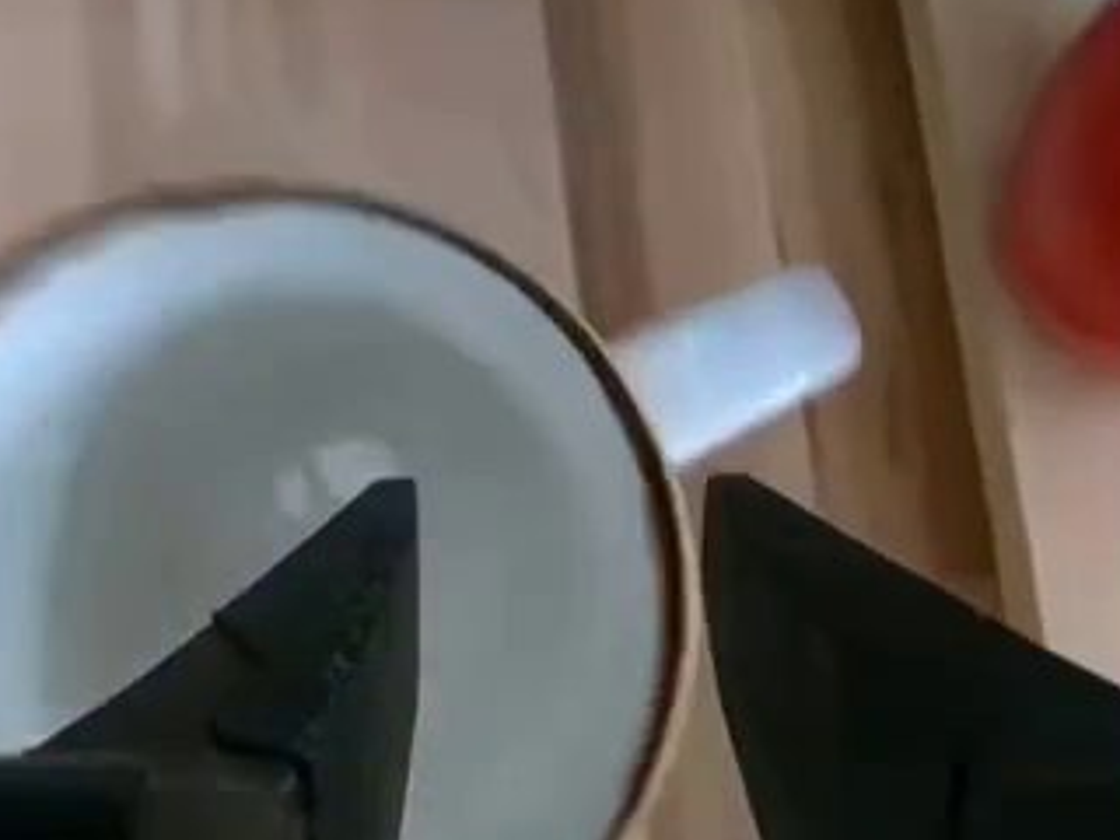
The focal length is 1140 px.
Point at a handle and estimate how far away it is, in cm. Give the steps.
Pixel: (726, 365)
Edge pixels: (717, 302), (773, 415)
Size in the image = sqrt((773 - 717)^2 + (415 - 302)^2) = 126 px
Actual size: about 1.5 cm
Distance from the camera = focal length * actual size / size in the image = 1140 * 1.5 / 126 = 13.6 cm
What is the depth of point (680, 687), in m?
0.120
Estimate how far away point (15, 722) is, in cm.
12.6
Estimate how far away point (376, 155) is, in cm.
24.4
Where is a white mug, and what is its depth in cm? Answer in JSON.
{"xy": [243, 348], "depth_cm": 12.7}
